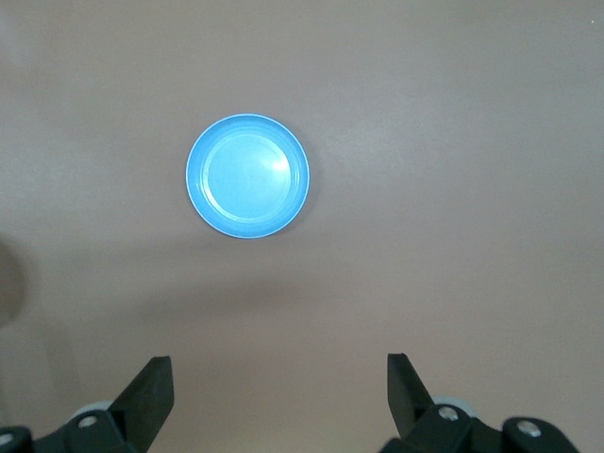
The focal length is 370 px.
lens-to-plate distance:
0.594 metres
the plate real width:
0.197 metres
